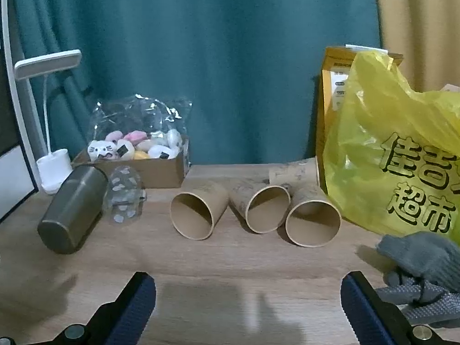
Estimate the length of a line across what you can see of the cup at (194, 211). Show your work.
Real span ≈ 9.2 cm
Edges: (181, 234), (212, 182)
Span in the image = √((212 − 181)² + (234 − 182)²) = 61 px
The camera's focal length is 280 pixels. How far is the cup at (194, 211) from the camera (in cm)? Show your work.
Depth = focal length × real span / span in the image = 280 × 9.2 / 61 = 42.2 cm
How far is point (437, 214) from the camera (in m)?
0.316
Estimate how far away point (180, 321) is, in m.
0.277
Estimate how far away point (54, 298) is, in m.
0.293
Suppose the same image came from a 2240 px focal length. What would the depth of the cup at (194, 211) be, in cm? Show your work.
Depth = focal length × real span / span in the image = 2240 × 9.2 / 61 = 337.8 cm
